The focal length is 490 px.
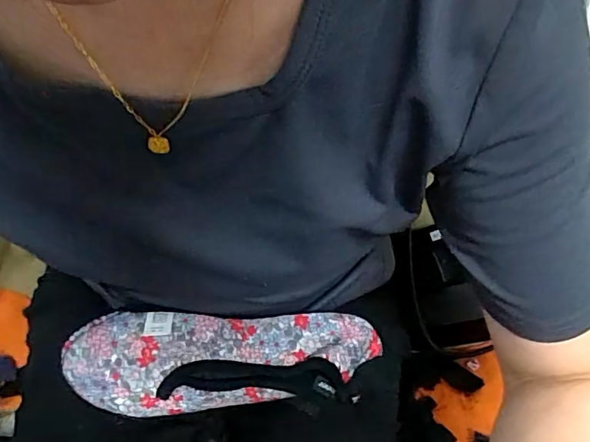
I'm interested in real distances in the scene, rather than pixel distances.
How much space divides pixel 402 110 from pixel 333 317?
220 mm

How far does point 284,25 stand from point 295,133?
0.05 meters

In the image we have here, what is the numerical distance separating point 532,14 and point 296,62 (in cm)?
9.6

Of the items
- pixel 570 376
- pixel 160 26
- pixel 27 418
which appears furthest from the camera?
pixel 27 418

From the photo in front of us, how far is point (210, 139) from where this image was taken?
9.79 inches

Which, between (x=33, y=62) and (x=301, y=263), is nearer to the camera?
(x=33, y=62)

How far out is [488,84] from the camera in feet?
0.67

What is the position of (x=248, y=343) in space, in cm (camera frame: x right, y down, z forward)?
(-3.7, 9.7, 38.3)

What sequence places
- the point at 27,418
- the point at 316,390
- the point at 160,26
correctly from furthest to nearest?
the point at 27,418, the point at 316,390, the point at 160,26

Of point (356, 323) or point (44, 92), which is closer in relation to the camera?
point (44, 92)

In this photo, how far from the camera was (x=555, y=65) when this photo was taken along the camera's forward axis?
210mm

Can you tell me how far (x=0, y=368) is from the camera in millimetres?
511

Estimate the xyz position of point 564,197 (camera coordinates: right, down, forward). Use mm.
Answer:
(132, -11, 237)

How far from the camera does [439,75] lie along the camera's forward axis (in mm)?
204

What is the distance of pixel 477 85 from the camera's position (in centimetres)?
20.4

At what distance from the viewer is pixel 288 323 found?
15.44 inches

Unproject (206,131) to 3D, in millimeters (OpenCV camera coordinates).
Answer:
(-45, -45, 246)

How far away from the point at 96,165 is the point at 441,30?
17.9cm

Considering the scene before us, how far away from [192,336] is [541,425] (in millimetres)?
246

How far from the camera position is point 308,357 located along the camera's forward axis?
0.38 meters

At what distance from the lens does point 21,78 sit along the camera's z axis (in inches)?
8.75

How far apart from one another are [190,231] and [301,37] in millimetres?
134
